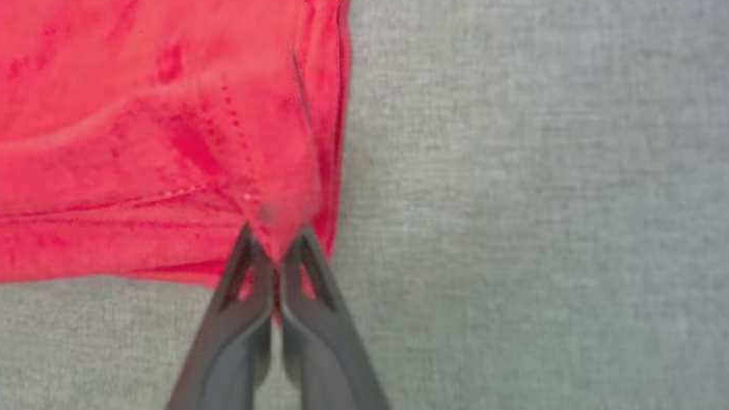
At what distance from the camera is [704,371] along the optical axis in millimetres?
152

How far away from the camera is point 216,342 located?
0.072 metres

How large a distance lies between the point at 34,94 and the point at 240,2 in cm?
7.9

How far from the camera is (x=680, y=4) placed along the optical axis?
0.164 metres

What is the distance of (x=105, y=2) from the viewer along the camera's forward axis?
16.5cm

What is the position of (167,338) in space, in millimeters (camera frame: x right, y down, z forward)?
(-62, 43, 153)

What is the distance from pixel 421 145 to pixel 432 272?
0.038m

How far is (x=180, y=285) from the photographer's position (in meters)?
0.155

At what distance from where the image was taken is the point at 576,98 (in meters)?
0.160

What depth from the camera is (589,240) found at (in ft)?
0.508

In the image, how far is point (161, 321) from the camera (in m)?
0.153

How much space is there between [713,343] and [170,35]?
0.184 metres

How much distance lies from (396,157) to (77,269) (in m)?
0.110

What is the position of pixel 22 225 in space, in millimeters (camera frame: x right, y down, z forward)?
(-115, 7, 154)

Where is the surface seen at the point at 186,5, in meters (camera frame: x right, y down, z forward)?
(-0.060, -0.068, 0.164)

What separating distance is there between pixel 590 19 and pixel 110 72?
151 mm

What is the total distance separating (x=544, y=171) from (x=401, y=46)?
56 mm

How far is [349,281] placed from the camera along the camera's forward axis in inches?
6.03
